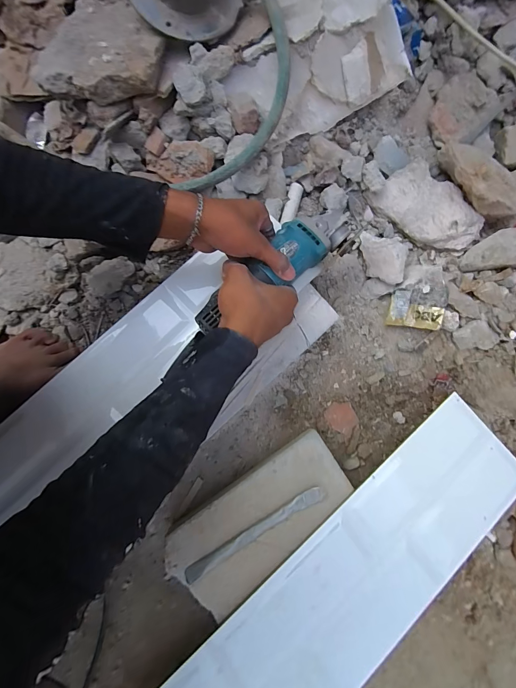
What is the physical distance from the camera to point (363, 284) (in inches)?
20.50

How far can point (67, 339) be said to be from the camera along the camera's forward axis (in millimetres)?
549

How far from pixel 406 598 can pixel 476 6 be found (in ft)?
2.818

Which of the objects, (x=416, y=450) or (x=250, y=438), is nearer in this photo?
(x=416, y=450)

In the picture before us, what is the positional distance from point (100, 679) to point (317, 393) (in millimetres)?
460

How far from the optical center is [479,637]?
0.465 m

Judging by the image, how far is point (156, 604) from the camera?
0.519 m

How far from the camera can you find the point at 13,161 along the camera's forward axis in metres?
0.304

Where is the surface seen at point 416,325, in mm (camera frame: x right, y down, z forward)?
(240, -33, 465)

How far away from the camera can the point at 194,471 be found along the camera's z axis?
542mm

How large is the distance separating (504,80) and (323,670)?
0.882 m

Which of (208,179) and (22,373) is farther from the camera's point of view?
(22,373)

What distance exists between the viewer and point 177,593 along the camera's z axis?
520 mm

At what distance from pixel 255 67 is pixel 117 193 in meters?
0.335

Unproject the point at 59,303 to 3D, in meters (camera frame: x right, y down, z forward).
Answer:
(-0.314, -0.075, 0.558)

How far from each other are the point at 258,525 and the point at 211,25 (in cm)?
70.3

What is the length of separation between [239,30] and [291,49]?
0.088 m

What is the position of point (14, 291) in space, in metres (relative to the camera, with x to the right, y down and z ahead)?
(-0.378, -0.092, 0.551)

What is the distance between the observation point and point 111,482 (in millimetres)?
311

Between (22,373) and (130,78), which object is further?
(22,373)

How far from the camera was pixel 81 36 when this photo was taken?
0.471 metres
